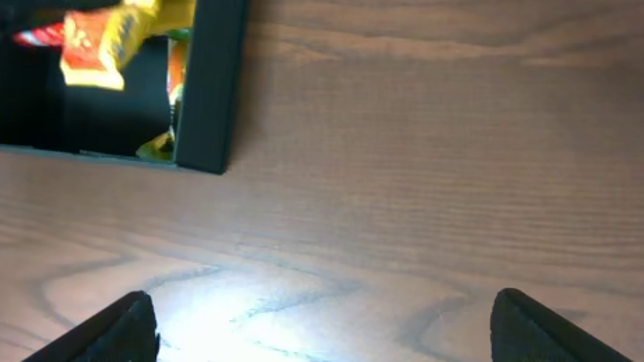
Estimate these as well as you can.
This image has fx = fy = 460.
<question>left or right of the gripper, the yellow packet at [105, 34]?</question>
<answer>left</answer>
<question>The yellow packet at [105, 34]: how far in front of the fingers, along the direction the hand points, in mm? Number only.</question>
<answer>243</answer>
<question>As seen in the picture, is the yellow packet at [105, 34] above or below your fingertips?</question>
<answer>above</answer>
